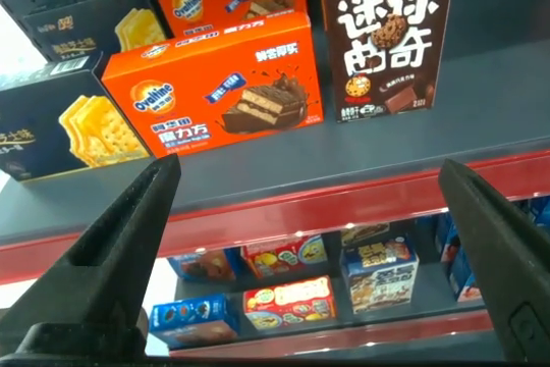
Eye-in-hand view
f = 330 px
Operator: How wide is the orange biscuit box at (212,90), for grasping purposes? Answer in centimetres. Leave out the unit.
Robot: 10.3
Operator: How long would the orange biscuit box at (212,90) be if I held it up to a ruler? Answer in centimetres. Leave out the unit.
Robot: 17.2
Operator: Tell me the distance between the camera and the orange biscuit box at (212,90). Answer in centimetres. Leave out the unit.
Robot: 28.4
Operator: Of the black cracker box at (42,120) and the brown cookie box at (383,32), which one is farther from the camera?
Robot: black cracker box
